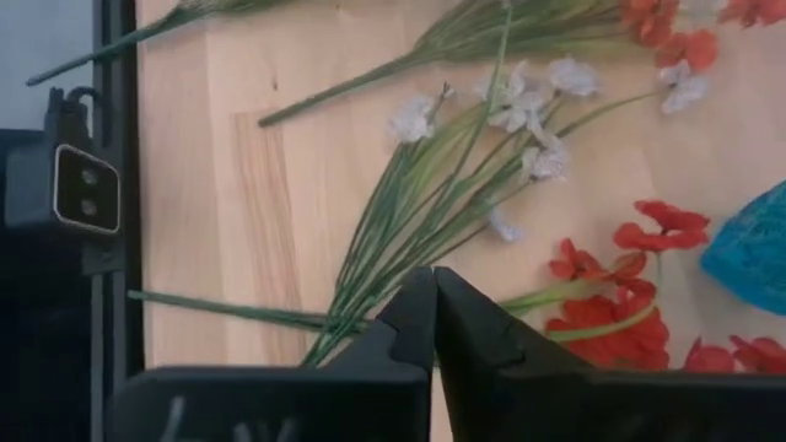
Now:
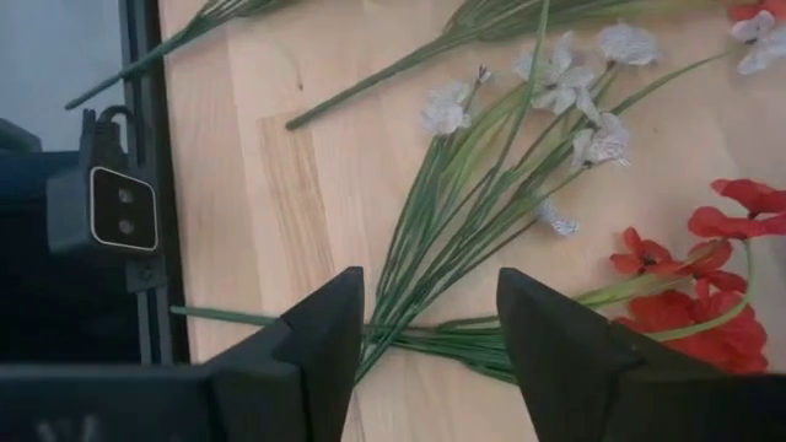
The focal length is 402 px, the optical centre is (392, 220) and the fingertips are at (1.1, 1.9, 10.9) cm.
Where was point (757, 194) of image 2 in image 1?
[668, 214]
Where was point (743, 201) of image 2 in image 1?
[658, 220]
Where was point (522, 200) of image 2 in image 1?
[475, 207]
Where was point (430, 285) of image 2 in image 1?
[387, 280]
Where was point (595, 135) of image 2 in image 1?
[540, 154]
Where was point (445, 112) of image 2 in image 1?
[410, 122]
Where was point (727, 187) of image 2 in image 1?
[646, 207]
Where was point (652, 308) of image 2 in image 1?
[580, 309]
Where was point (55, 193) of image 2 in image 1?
[16, 169]
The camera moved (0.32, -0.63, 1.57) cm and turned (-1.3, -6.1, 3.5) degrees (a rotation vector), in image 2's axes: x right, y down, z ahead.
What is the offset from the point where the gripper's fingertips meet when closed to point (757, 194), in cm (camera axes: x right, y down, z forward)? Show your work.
In image 1: (668, 214)
Lens distortion: small
Corrected for the turn = (668, 214) rotated by (1.3, 6.1, -3.5) degrees = (735, 184)
Disparity in x = 735 - 757 = -22 px
Pixels from centre = 735 - 392 = 343 px
Depth = (focal length * move right - pixels from centre * move ahead) / disparity = (402 * 0.32 - 343 * 1.57) / (-22) = (128.64 - 538.51) / (-22) = -409.87 / (-22) = 18.6 cm
Right of the camera: about 17.1 cm
Down from the camera: about -1.2 cm
Offset = (right, down, depth) - fingertips = (17.1, -1.2, 18.6) - (1.1, 1.9, 10.9) = (16.0, -3.1, 7.7) cm
Between the fingers? no
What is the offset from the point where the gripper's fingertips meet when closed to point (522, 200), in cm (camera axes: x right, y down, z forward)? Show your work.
In image 1: (475, 207)
Lens distortion: small
Corrected for the turn = (475, 207) rotated by (1.3, 6.1, -3.5) degrees = (520, 191)
Disparity in y = 191 - 200 = -9 px, too small to triangulate
Estimated depth: about 22.3 cm
Right of the camera = (x - centre x) * depth / focal length = (522 - 392) * 22.3 / 402 = 7.2 cm
Down from the camera = (y - centre y) * depth / focal length = (200 - 220) * 22.3 / 402 = -1.1 cm
Offset = (right, down, depth) - fingertips = (7.2, -1.1, 22.3) - (1.1, 1.9, 10.9) = (6.1, -3.0, 11.4) cm
Between the fingers? no
